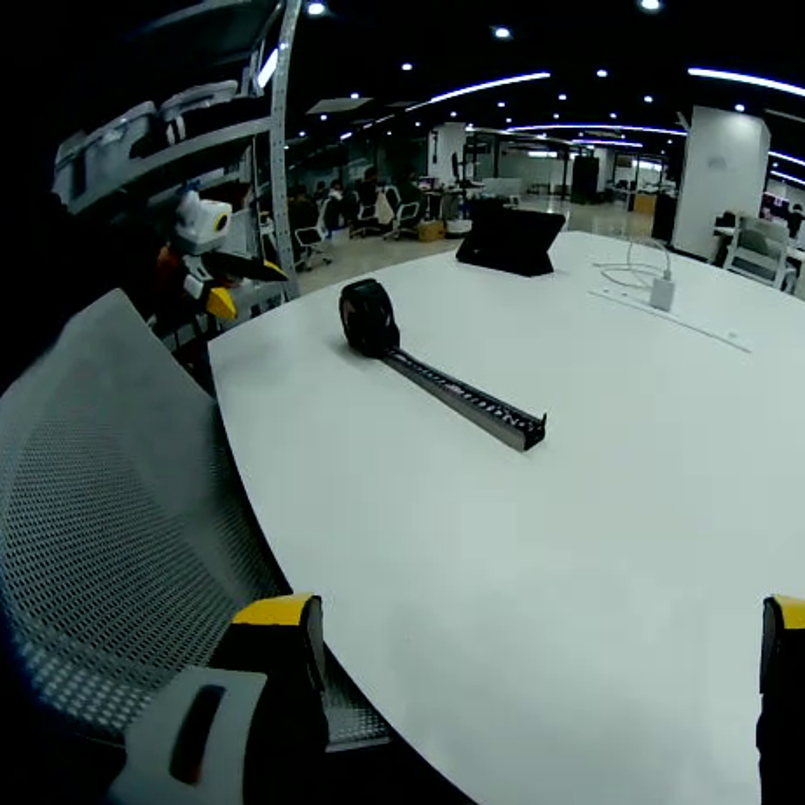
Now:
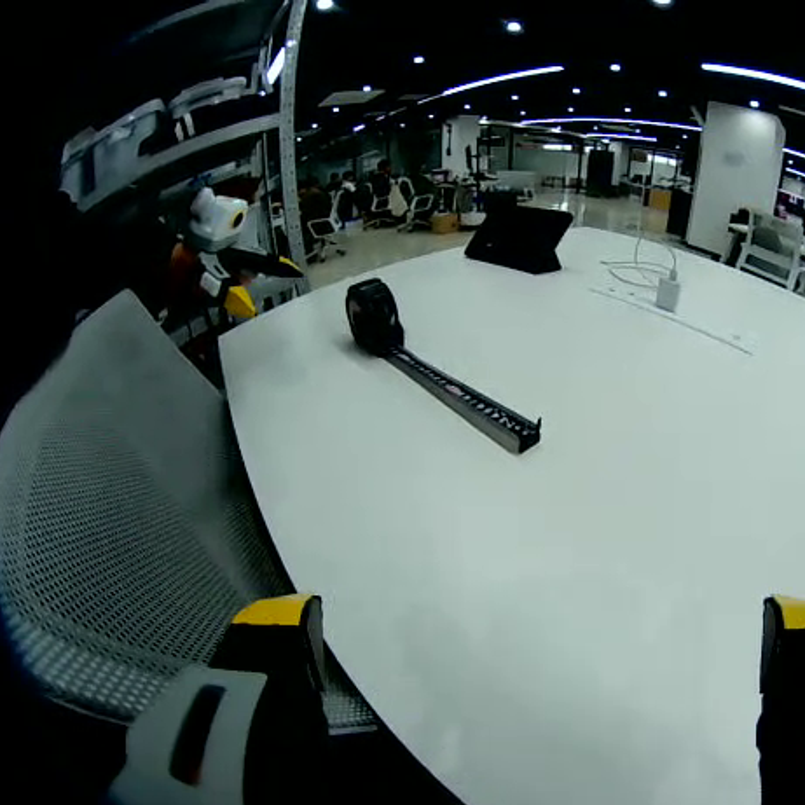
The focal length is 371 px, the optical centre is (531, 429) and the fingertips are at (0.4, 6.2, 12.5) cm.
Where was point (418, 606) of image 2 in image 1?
[416, 606]
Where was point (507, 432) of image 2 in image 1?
[511, 429]
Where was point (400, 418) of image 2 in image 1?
[399, 418]
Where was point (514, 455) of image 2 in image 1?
[519, 452]
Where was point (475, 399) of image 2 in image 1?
[477, 397]
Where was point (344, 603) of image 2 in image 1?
[343, 604]
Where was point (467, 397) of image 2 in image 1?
[467, 395]
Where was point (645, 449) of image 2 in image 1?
[651, 444]
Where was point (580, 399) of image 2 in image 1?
[581, 395]
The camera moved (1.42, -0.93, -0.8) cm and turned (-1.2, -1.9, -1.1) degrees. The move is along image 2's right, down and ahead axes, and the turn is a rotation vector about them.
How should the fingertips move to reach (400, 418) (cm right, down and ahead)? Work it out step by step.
Match in image 1: (399, 418)
Lens distortion: small
Without the rotation = (399, 418) rotated by (1.2, 1.9, 1.1) degrees = (413, 408)
Parallax in x = 413 - 400 = 13 px
Pixels from centre = 413 - 531 = -118 px
Depth = (focal length · move right - pixels from centre · move ahead) / parallax = (371 · 1.42 - (-118) · (-0.8)) / 13 = (526.82 - 94.4) / 13 = 432.42 / 13 = 33.3 cm
Right of the camera ≈ -12.2 cm
Down from the camera ≈ -1.0 cm
Offset = (right, down, depth) - fingertips = (-12.2, -1.0, 33.3) - (0.4, 6.2, 12.5) = (-12.6, -7.2, 20.8) cm
Is that point where the fingertips would close? no
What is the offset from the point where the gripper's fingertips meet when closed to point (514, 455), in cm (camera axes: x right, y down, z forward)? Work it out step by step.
Match in image 1: (519, 452)
Lens distortion: small
Without the rotation = (519, 452) rotated by (1.2, 1.9, 1.1) degrees = (531, 444)
Parallax in x = 531 - 514 = 17 px
Pixels from centre = 531 - 531 = 0 px
Depth = (focal length · move right - pixels from centre · move ahead) / parallax = (371 · 1.42 - 0 · (-0.8)) / 17 = (526.82 - 0) / 17 = 526.82 / 17 = 31.0 cm
Right of the camera = (x - centre x) · depth / focal length = (514 - 531) · 31.0 / 371 = -1.4 cm
Down from the camera = (y - centre y) · depth / focal length = (455 - 429) · 31.0 / 371 = 2.2 cm
Offset = (right, down, depth) - fingertips = (-1.4, 2.2, 31.0) - (0.4, 6.2, 12.5) = (-1.8, -4.0, 18.5) cm
Is that point where the fingertips would close? no
